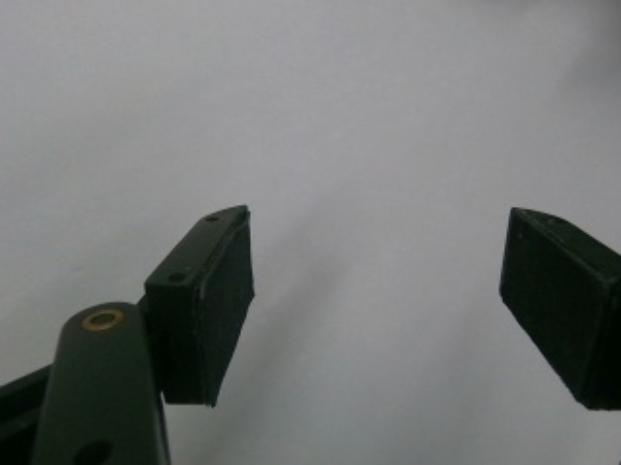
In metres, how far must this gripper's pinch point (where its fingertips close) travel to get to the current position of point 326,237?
0.06

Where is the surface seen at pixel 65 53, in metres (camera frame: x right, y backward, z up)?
(-0.103, -0.182, 0.075)

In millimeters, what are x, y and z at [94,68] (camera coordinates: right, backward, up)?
(-91, -182, 69)

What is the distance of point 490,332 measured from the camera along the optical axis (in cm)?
16.9

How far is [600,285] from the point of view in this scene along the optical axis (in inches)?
2.77

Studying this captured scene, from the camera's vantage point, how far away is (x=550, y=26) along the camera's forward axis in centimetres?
27.3

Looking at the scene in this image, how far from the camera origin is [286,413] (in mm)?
141

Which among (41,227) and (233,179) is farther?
(233,179)

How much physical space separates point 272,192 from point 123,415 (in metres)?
0.13

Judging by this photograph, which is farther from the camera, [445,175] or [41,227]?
[445,175]

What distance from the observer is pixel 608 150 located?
0.23 meters

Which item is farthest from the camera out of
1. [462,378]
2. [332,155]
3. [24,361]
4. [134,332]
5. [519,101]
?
[519,101]

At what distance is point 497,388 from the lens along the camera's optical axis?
15.9cm

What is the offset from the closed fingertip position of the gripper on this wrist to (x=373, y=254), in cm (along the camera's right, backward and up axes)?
(1.0, -6.3, -0.7)

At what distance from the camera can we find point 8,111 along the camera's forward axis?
0.542ft

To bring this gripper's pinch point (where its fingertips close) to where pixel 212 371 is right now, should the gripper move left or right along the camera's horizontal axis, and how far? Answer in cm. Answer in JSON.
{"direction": "left", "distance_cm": 3.5}

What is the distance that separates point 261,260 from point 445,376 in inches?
3.27

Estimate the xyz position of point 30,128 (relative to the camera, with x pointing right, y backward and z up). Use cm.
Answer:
(-10.5, -16.4, 3.9)

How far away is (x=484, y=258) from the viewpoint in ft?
0.60

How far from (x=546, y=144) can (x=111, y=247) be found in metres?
0.22

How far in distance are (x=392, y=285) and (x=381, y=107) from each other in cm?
9.3

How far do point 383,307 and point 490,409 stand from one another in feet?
0.18

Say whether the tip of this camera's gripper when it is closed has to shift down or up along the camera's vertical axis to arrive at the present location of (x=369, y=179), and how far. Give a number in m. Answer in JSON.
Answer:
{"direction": "up", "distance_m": 0.026}

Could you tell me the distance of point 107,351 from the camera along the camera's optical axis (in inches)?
2.55

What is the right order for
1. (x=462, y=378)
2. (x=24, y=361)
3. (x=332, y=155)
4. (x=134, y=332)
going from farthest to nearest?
(x=332, y=155) → (x=462, y=378) → (x=24, y=361) → (x=134, y=332)

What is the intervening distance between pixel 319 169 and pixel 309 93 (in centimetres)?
4.3

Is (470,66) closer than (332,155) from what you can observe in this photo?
No
